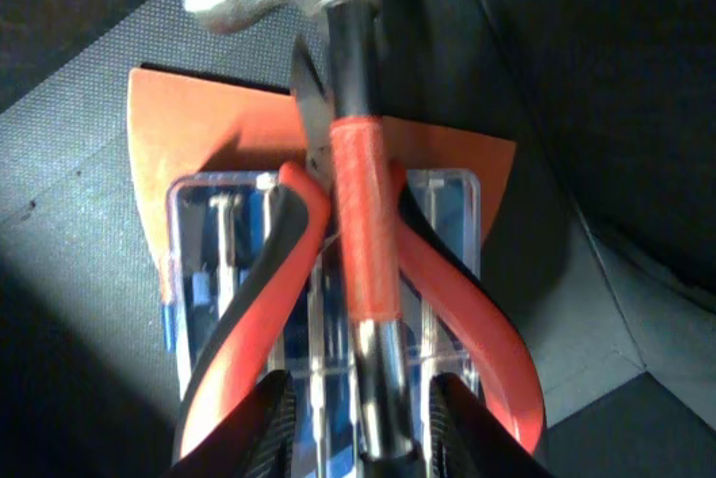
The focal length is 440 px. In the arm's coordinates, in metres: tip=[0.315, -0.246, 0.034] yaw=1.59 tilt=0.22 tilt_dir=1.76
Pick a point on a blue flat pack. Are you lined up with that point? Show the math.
Blue flat pack: pixel (192, 268)
Where the gripper would land: (355, 373)
Error right in the image ≈ -0.033 m
Error up in the image ≈ 0.026 m
Image right, in the arm's axes = (cos(yaw), sin(yaw)) = (cos(1.59), sin(1.59)) = (-0.019, 1.000)
Image up, in the arm's axes = (-sin(yaw), cos(yaw)) = (-1.000, -0.019)
Move = error right × image right + error up × image up = -0.033 × (-0.019, 1.000) + 0.026 × (-1.000, -0.019) = (-0.025, -0.033) m
New position = tip + move = (0.315, -0.246) + (-0.025, -0.033) = (0.290, -0.279) m
Distance to move = √((-0.025)² + (-0.033)²) = 0.041 m
Lined up (within 0.02 m)? 0.041 ≥ 0.02, so no
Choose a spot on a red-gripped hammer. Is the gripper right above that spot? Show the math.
Red-gripped hammer: pixel (364, 199)
Where the gripper would land: (355, 373)
Error right in the image ≈ 0.000 m
Error up in the image ≈ 0.046 m
Image right, in the arm's axes = (cos(yaw), sin(yaw)) = (cos(1.59), sin(1.59)) = (-0.019, 1.000)
Image up, in the arm's axes = (-sin(yaw), cos(yaw)) = (-1.000, -0.019)
Move = error right × image right + error up × image up = 0.000 × (-0.019, 1.000) + 0.046 × (-1.000, -0.019) = (-0.046, -0.001) m
New position = tip + move = (0.315, -0.246) + (-0.046, -0.001) = (0.269, -0.247) m
Distance to move = √((-0.046)² + (-0.001)²) = 0.046 m
Lined up (within 0.02 m)? 0.046 ≥ 0.02, so no
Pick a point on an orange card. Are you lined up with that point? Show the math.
Orange card: pixel (187, 119)
Where the gripper would land: (355, 373)
Error right in the image ≈ -0.033 m
Error up in the image ≈ 0.054 m
Image right, in the arm's axes = (cos(yaw), sin(yaw)) = (cos(1.59), sin(1.59)) = (-0.019, 1.000)
Image up, in the arm's axes = (-sin(yaw), cos(yaw)) = (-1.000, -0.019)
Move = error right × image right + error up × image up = -0.033 × (-0.019, 1.000) + 0.054 × (-1.000, -0.019) = (-0.053, -0.034) m
New position = tip + move = (0.315, -0.246) + (-0.053, -0.034) = (0.262, -0.280) m
Distance to move = √((-0.053)² + (-0.034)²) = 0.063 m
Lined up (within 0.02 m)? 0.063 ≥ 0.02, so no
